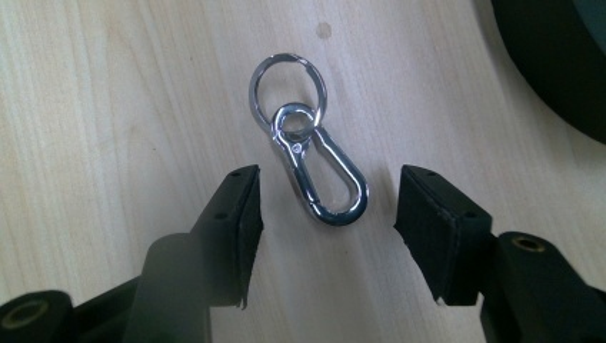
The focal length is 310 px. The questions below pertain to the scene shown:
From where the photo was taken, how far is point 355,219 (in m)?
0.116

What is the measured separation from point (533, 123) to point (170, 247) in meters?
0.133

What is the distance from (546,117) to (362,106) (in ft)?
0.234

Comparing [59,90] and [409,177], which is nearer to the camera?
[409,177]

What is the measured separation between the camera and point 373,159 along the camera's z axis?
11.9cm

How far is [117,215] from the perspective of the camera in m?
0.118

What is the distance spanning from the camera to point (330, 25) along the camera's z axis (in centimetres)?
11.9

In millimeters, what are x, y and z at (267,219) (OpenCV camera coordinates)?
(-13, 18, 119)

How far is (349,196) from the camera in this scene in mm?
119

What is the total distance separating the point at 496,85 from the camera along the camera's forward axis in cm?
11.9

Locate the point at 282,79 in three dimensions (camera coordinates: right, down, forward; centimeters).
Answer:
(-0.8, -3.5, 11.9)

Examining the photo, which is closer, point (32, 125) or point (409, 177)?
point (409, 177)

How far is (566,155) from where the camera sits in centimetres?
11.9

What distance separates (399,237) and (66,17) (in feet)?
0.503

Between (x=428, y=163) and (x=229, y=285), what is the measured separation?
0.282 feet

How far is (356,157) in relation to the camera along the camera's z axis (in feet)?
0.390

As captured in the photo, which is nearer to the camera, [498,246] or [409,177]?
[498,246]
